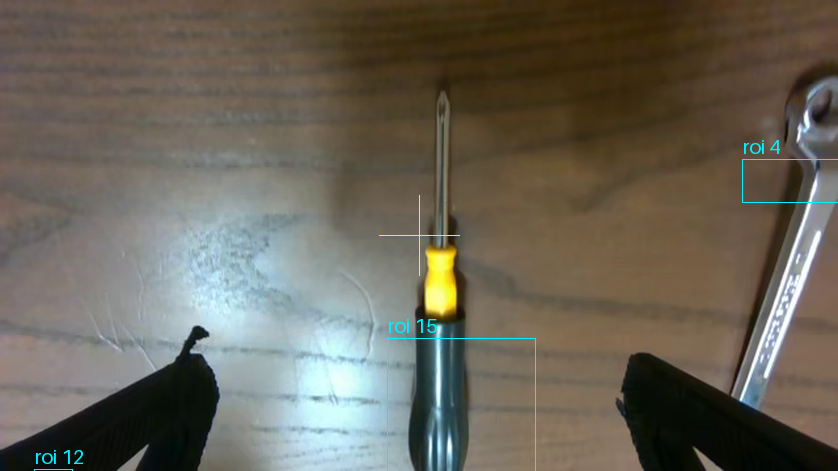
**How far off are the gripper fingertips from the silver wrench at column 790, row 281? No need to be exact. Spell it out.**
six inches

